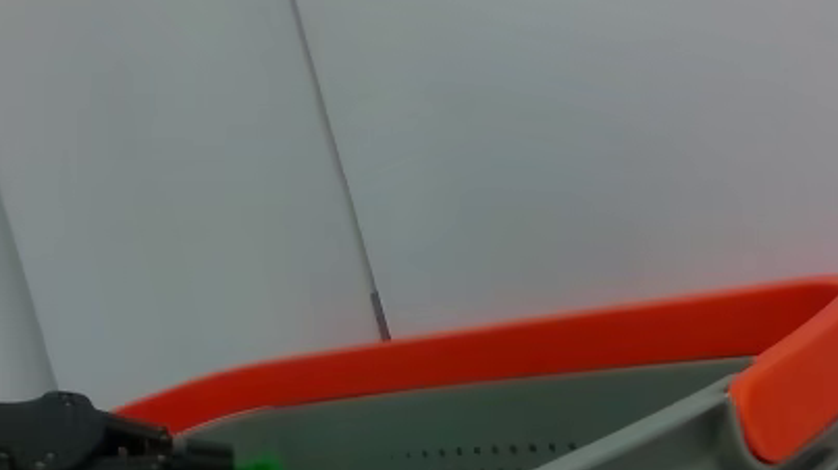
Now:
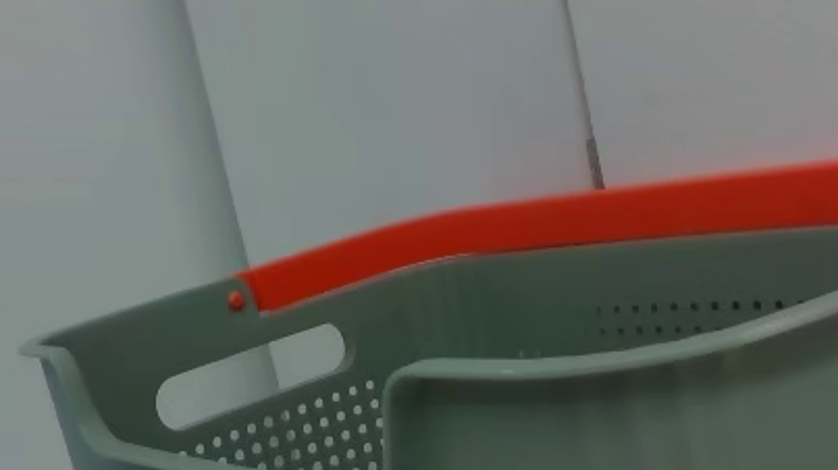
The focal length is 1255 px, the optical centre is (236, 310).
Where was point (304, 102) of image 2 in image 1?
[106, 261]
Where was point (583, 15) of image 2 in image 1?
[355, 179]
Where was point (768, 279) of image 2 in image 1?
[539, 423]
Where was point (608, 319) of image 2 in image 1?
[401, 465]
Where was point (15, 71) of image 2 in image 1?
out of view
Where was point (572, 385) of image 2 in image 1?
out of view
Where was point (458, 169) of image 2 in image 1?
[255, 323]
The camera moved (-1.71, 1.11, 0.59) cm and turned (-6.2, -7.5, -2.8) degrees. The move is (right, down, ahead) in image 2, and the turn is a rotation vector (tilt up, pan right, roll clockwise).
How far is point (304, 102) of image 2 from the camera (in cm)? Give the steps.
In image 1: (106, 261)
Lens distortion: small
With the camera's turn undone = (106, 261) rotated by (6.2, 7.5, 2.8) degrees = (276, 122)
Shift in x = 276 − 304 = -28 px
Pixels from centre = 276 − 236 = 40 px
Depth = (focal length × move right − pixels from centre × move ahead) / shift = (1255 × (-1.71) − 40 × 0.59) / (-28) = (-2146.05 − 23.6) / (-28) = -2169.65 / (-28) = 77.5 cm
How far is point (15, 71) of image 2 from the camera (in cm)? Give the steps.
In image 1: out of view, so can't triangulate
Depth ≈ 87.3 cm
